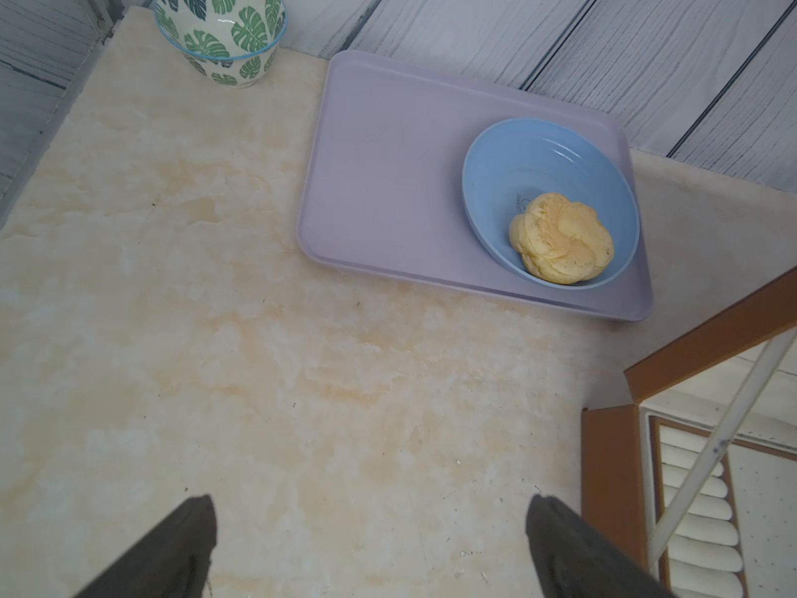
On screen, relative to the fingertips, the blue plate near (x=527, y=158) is higher.
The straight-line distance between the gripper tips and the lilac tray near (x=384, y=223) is 28 cm.
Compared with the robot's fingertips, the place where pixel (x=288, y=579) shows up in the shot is lower.
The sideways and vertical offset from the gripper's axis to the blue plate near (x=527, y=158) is 19 cm to the right and 7 cm up.
